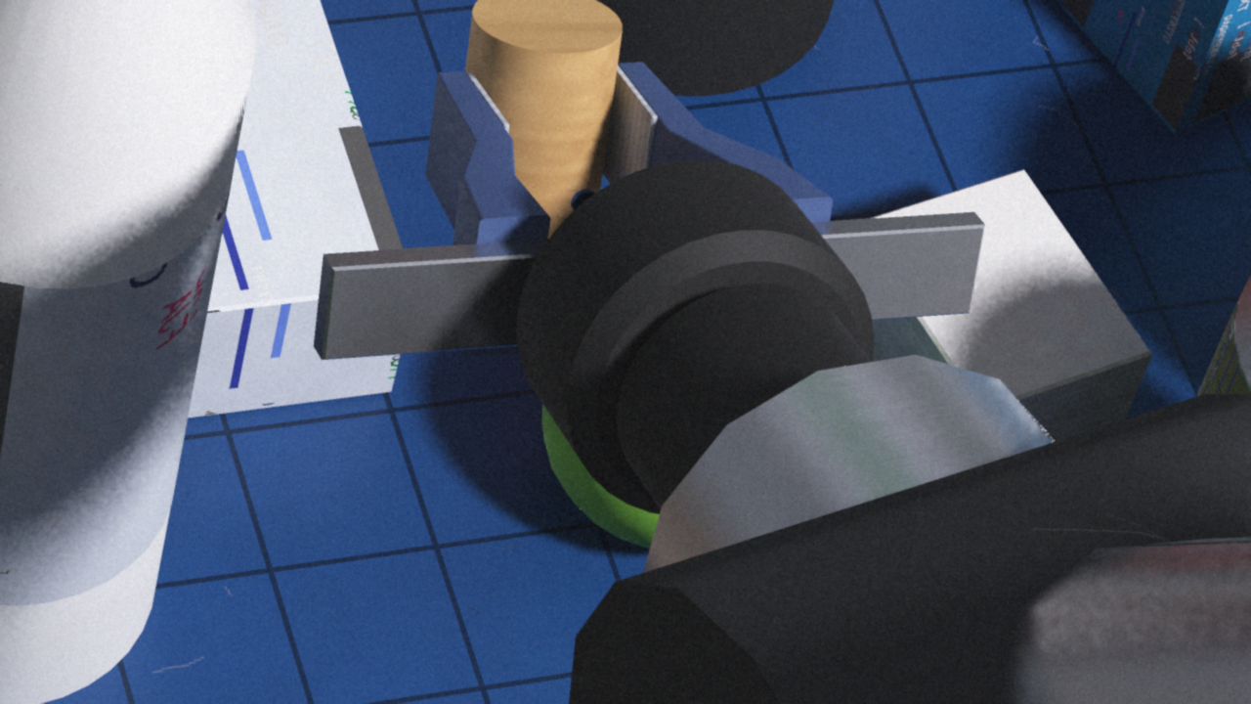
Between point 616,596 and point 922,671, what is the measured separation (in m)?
0.058

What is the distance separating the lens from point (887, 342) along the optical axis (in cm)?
123.3

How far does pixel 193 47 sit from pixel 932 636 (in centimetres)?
28.4

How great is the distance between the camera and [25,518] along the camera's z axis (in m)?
1.083

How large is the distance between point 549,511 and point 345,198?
0.284 feet

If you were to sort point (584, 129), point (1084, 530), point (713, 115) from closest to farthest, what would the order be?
point (1084, 530), point (584, 129), point (713, 115)

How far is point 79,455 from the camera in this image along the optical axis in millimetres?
1069

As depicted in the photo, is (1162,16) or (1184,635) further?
(1162,16)

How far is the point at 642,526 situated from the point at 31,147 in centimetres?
22.8

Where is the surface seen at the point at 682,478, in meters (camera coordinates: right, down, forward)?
(0.010, 0.021, 0.875)

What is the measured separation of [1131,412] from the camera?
4.096ft

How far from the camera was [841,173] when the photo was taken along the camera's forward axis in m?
1.279

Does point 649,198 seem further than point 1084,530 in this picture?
Yes

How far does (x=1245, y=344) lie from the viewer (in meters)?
1.125

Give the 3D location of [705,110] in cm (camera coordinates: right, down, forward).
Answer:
(2.0, -6.0, 128.3)

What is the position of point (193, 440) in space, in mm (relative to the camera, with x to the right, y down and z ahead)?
(-100, 20, 1193)

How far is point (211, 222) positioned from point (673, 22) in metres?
0.249

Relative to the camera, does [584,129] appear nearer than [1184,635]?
No

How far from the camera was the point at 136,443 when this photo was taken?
3.539ft

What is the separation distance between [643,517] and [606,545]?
3.1 cm

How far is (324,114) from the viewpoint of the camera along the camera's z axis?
1206 millimetres

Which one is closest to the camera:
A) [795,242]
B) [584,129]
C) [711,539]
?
[711,539]

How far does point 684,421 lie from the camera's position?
87.8 centimetres
